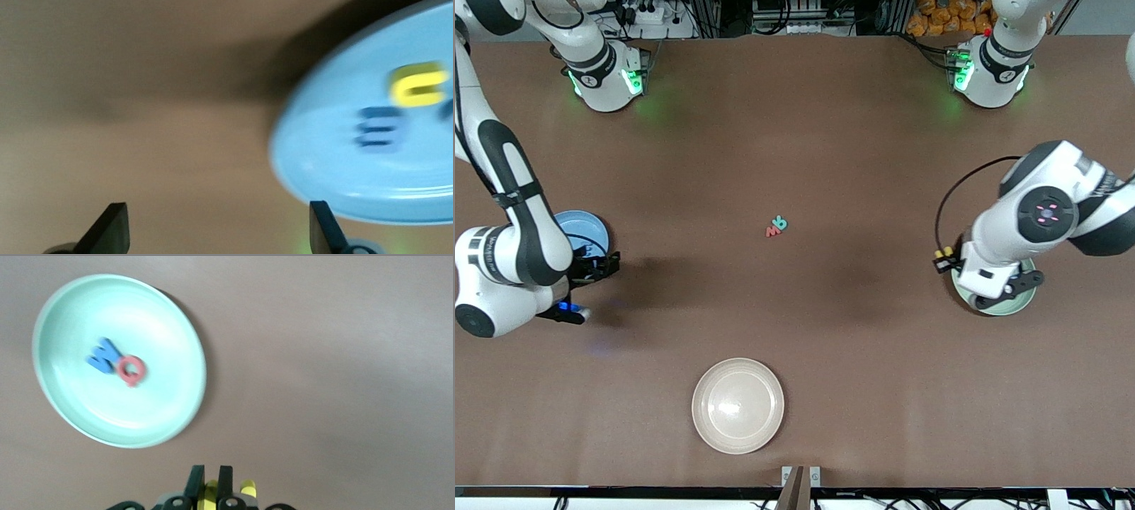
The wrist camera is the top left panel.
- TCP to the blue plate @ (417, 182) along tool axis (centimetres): 6.7
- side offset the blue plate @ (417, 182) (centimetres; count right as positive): +13.2
